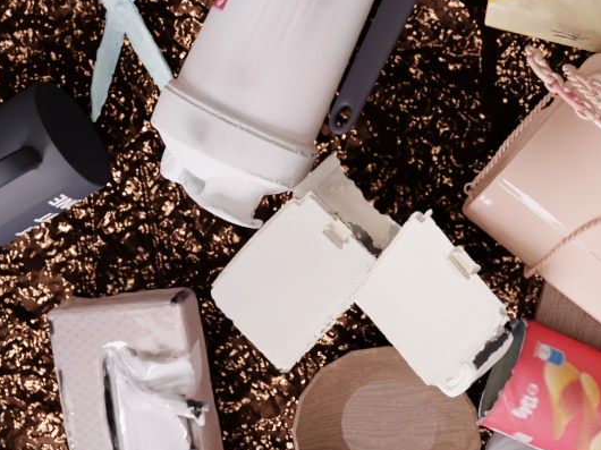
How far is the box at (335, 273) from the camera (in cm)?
53.5
